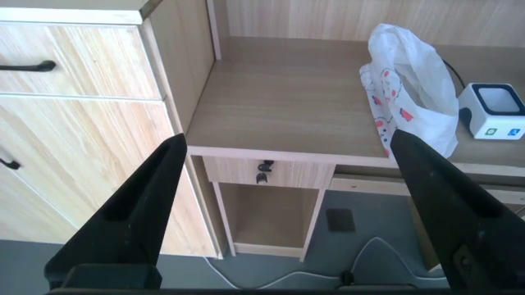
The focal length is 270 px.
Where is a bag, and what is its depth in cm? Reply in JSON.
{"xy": [410, 82], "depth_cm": 55.9}
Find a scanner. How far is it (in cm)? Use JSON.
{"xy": [494, 111], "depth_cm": 48.5}
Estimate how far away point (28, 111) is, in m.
0.452
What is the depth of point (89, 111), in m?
0.443
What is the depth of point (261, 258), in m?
0.962
